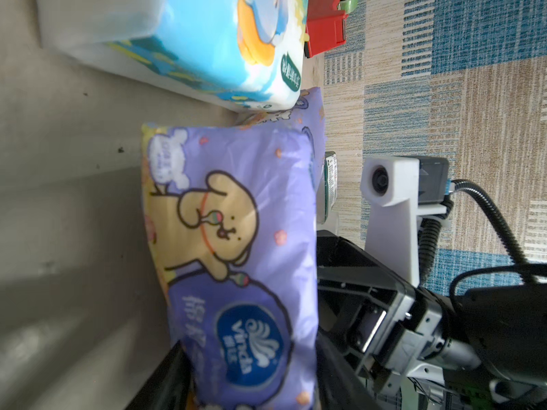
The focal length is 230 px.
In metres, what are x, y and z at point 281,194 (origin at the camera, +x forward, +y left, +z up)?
(0.067, -0.002, 0.003)

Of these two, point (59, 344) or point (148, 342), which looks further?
point (148, 342)

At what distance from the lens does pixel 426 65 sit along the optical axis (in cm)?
54.2

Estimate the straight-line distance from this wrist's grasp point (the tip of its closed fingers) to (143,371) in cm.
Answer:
6.9

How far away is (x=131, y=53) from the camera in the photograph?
66mm

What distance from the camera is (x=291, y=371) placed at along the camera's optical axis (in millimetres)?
72

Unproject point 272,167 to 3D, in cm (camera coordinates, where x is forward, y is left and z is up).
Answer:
(6.6, 0.1, 1.0)

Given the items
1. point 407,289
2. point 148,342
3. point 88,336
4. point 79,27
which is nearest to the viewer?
point 79,27

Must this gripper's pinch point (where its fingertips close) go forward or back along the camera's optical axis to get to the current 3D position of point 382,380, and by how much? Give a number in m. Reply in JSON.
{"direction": "forward", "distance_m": 0.053}

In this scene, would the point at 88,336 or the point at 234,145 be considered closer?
the point at 234,145

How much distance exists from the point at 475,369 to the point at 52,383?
0.953ft

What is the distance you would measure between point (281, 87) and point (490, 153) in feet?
2.029

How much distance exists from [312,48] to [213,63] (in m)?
0.359

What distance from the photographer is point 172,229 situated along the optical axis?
0.066 meters

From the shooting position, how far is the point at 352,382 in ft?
0.227

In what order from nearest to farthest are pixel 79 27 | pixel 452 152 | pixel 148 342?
pixel 79 27 → pixel 148 342 → pixel 452 152

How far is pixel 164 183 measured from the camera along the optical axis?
6.4 centimetres

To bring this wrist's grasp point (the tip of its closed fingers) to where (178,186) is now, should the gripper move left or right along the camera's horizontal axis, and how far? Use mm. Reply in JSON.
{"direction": "left", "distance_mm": 20}

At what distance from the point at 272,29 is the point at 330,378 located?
0.426ft

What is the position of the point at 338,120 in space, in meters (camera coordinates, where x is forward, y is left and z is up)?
(0.622, -0.171, 0.213)

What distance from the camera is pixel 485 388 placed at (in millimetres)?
206

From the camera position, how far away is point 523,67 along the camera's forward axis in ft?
1.613

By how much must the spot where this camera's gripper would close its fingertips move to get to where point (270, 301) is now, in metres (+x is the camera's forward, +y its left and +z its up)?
(-0.027, -0.006, 0.021)

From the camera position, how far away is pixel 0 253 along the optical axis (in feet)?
0.201

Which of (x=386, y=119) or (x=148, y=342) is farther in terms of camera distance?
(x=386, y=119)

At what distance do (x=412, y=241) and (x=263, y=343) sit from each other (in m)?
0.128
